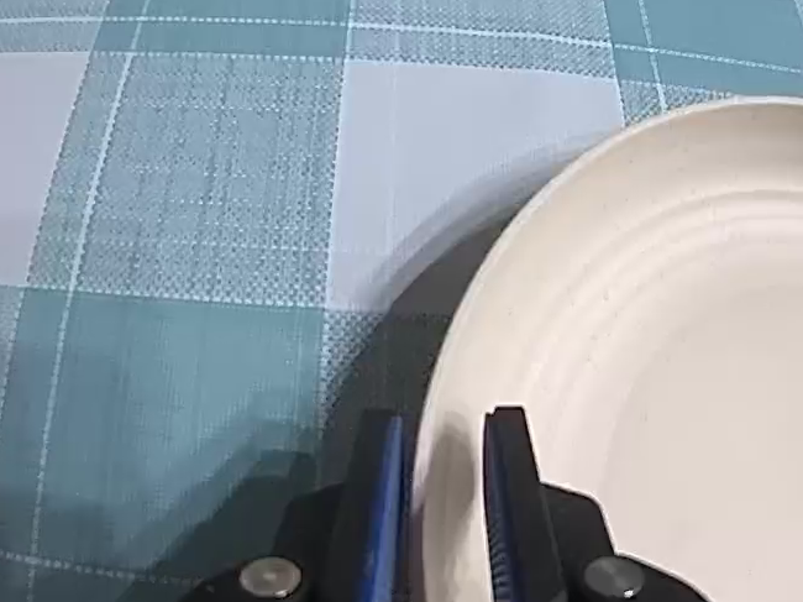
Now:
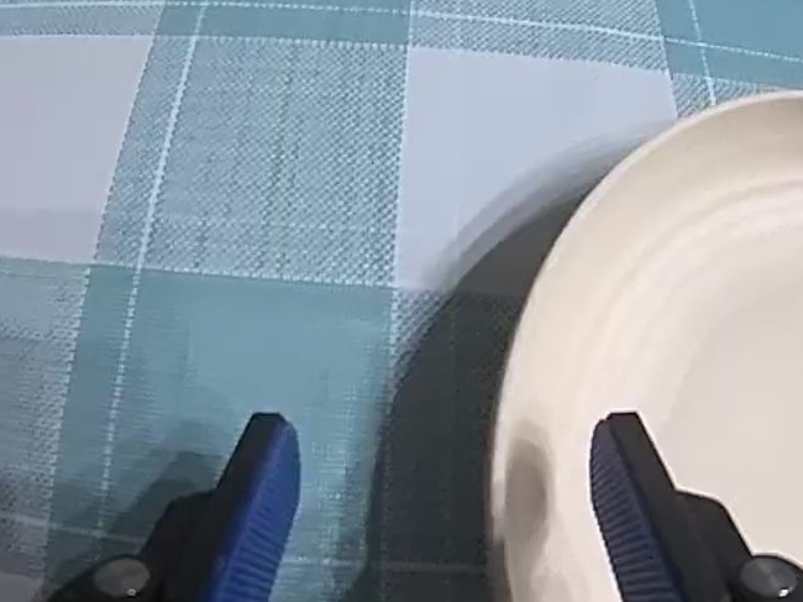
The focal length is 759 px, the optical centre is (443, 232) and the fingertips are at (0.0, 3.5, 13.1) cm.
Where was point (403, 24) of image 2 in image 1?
[341, 35]
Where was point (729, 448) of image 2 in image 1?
[674, 470]
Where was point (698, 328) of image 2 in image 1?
[643, 344]
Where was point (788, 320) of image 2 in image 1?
[739, 335]
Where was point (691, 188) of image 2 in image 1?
[634, 200]
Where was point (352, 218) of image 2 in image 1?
[284, 237]
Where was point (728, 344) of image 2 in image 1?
[677, 360]
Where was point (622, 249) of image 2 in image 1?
[559, 264]
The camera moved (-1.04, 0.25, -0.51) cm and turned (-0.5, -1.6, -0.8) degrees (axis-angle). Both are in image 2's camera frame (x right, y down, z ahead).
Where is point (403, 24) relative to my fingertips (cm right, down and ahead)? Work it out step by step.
Match in image 1: (341, 35)
Lens distortion: small
Without the rotation = (341, 35) rotated by (0.5, 1.6, 0.8) degrees = (365, 27)
Shift in x = 365 - 403 = -38 px
Pixels from centre = 365 - 443 = -78 px
Depth = (focal length · move right - pixels from centre · move ahead) / shift = (759 · (-1.04) - (-78) · (-0.51)) / (-38) = (-789.36 - 39.78) / (-38) = -829.14 / (-38) = 21.8 cm
Right of the camera = (x - centre x) · depth / focal length = (403 - 443) · 21.8 / 759 = -1.1 cm
Down from the camera = (y - centre y) · depth / focal length = (24 - 232) · 21.8 / 759 = -6.0 cm
Offset = (right, down, depth) - fingertips = (-1.1, -6.0, 21.8) - (0.0, 3.5, 13.1) = (-1.1, -9.5, 8.7) cm
Between the fingers? no
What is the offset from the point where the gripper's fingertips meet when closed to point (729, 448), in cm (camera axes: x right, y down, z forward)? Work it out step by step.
Match in image 1: (674, 470)
Lens distortion: too large to triangulate
Estimated depth ≈ 15.4 cm
Right of the camera ≈ 6.3 cm
Down from the camera ≈ 4.8 cm
Offset = (right, down, depth) - fingertips = (6.3, 4.8, 15.4) - (0.0, 3.5, 13.1) = (6.3, 1.3, 2.3) cm
Between the fingers? no
